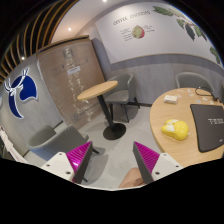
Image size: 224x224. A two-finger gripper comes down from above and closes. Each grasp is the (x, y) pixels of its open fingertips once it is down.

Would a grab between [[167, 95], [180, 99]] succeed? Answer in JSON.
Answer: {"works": false, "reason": "misses"}

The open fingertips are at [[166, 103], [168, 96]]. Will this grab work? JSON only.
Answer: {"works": true}

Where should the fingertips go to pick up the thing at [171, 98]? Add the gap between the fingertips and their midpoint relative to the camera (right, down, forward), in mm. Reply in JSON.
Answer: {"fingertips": [[162, 100], [178, 103]], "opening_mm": 87, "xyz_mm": [279, -48, 349]}

